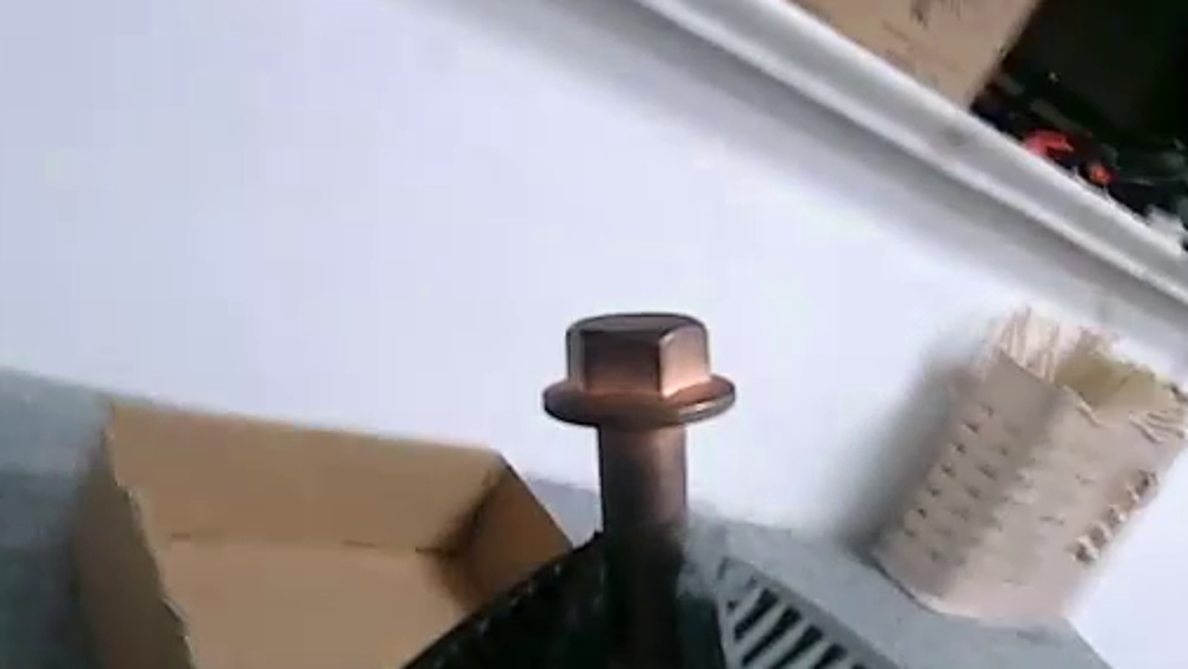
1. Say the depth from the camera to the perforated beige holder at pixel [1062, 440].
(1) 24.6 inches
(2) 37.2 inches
(1) 24.6 inches
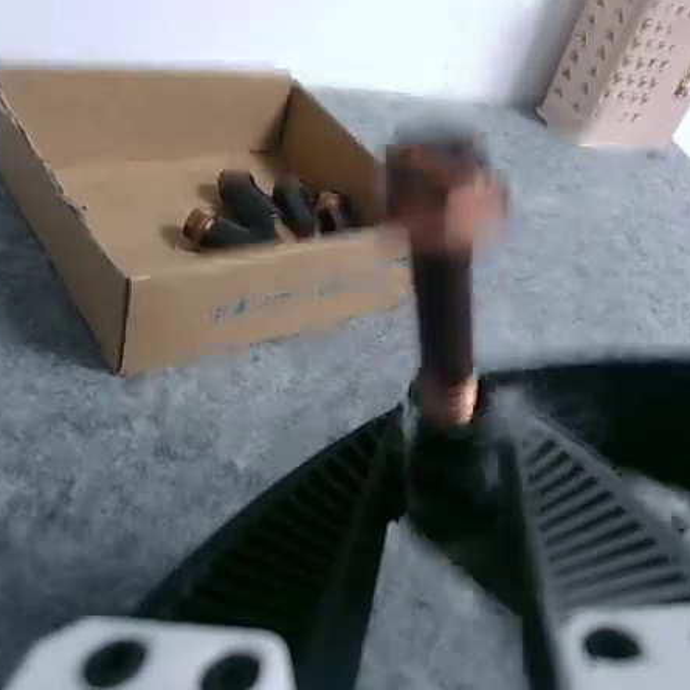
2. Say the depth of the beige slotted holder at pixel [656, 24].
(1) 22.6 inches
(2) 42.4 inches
(1) 22.6 inches
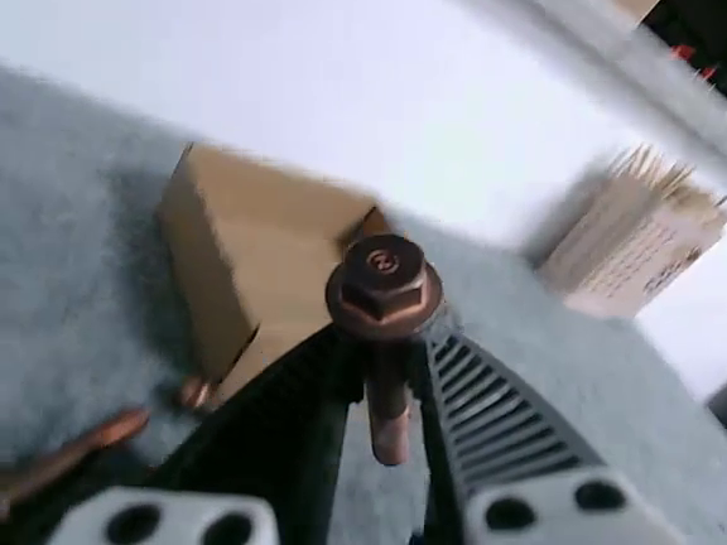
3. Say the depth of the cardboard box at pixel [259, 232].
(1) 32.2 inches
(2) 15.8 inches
(2) 15.8 inches
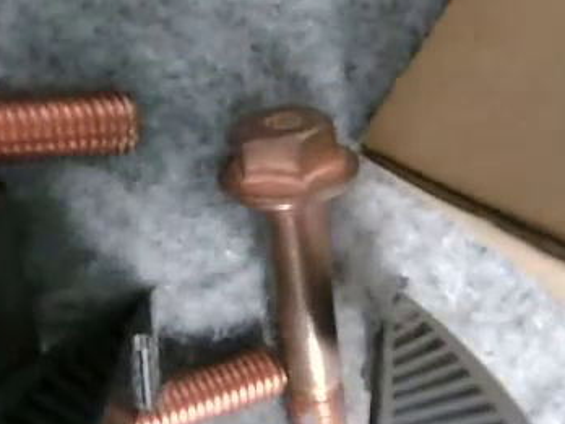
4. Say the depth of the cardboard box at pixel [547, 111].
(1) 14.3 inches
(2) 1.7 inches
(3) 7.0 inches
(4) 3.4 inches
(4) 3.4 inches
